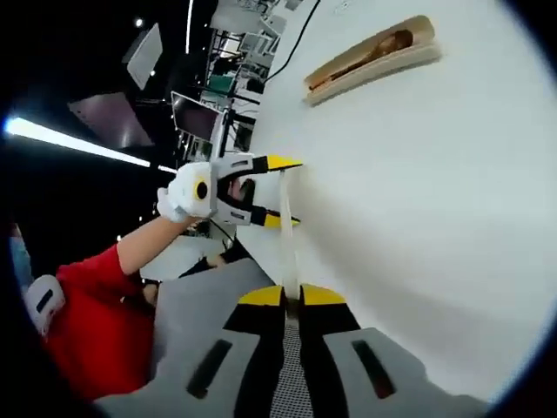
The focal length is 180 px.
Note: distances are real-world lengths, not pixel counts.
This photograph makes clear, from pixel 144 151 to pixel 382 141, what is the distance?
4806 mm

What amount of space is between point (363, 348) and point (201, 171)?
0.838ft

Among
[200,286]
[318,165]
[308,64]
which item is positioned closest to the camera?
[318,165]

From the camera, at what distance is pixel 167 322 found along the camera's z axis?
0.808 ft

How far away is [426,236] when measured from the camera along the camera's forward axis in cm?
10.4

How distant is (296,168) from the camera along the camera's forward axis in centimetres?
29.9

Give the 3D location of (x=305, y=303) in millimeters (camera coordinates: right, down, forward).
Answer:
(9, 52, 86)

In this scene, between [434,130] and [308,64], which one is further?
[308,64]

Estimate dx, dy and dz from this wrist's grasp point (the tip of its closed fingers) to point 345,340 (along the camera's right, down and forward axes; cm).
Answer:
(1.1, -0.4, -7.5)

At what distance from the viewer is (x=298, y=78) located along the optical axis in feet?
1.132

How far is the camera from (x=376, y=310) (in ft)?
0.419

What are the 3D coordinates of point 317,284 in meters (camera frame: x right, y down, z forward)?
(0.036, 0.099, 0.208)

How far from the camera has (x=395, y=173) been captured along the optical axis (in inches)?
5.35

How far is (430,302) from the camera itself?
3.43 inches

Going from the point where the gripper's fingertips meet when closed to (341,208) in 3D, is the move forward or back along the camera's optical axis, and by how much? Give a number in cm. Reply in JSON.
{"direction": "forward", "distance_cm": 6.5}

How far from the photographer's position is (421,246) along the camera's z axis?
0.349 ft

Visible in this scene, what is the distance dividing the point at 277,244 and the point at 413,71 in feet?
1.066

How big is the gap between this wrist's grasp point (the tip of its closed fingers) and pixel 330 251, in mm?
79

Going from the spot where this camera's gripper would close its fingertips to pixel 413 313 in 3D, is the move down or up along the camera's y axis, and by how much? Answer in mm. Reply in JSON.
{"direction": "down", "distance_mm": 27}

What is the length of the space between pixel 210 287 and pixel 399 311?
373 millimetres

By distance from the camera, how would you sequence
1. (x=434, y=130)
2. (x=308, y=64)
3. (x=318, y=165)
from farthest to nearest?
1. (x=308, y=64)
2. (x=318, y=165)
3. (x=434, y=130)

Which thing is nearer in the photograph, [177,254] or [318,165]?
[318,165]

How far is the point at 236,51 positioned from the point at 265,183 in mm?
4775

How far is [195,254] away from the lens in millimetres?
3724

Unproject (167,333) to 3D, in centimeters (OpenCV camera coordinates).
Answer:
(-22.6, 24.5, 22.3)

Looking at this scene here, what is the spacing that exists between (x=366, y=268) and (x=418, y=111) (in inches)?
5.81

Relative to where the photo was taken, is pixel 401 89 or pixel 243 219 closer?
pixel 401 89
